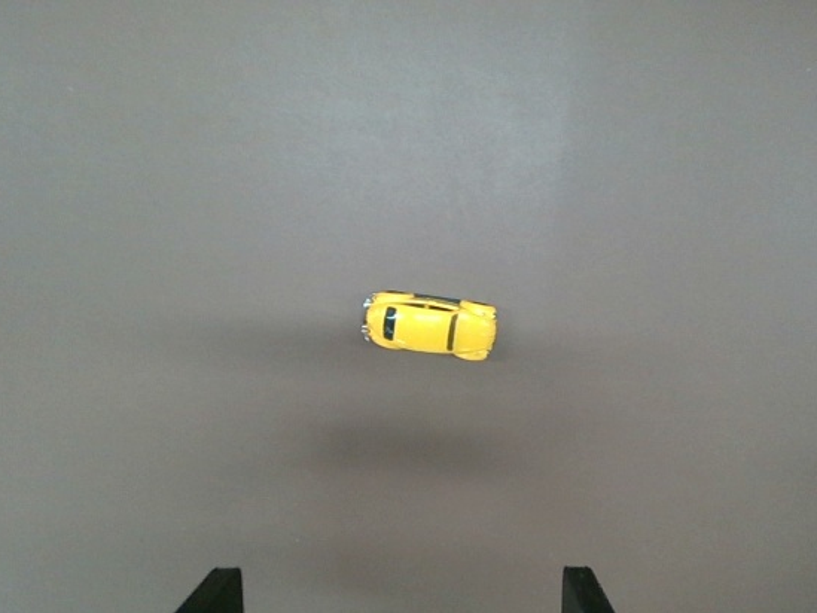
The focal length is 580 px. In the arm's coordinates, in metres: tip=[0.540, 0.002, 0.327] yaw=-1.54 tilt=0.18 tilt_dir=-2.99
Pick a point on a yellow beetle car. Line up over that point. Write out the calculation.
Yellow beetle car: pixel (401, 320)
Where the gripper would land: (418, 341)
Gap right in the image ≈ -0.013 m
Gap up in the image ≈ 0.016 m
Image right, in the arm's axes = (cos(yaw), sin(yaw)) = (cos(-1.54), sin(-1.54)) = (0.031, -1.000)
Image up, in the arm's axes = (-sin(yaw), cos(yaw)) = (1.000, 0.031)
Move = gap right · image right + gap up · image up = -0.013 · (0.031, -1.000) + 0.016 · (1.000, 0.031) = (0.016, 0.013) m
New position = tip + move = (0.540, 0.002) + (0.016, 0.013) = (0.556, 0.015) m
Distance to move = √(0.016² + 0.013²) = 0.021 m
Lined up before moving (within 0.02 m)? 0.021 ≥ 0.02, so no
